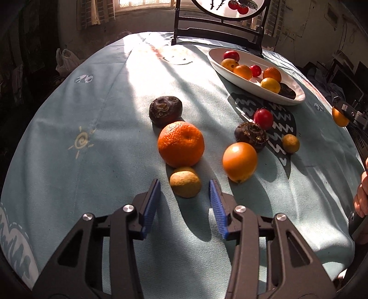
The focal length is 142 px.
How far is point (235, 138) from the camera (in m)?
0.17
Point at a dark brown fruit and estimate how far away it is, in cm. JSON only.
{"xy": [166, 110], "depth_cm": 16.1}
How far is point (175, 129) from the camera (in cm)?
12.3
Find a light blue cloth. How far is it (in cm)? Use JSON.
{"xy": [110, 143], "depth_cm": 14.9}
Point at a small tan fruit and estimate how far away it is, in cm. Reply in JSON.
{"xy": [185, 182], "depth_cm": 10.9}
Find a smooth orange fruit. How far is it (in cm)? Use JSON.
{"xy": [239, 161], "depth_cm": 11.8}
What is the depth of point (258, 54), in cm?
42.6
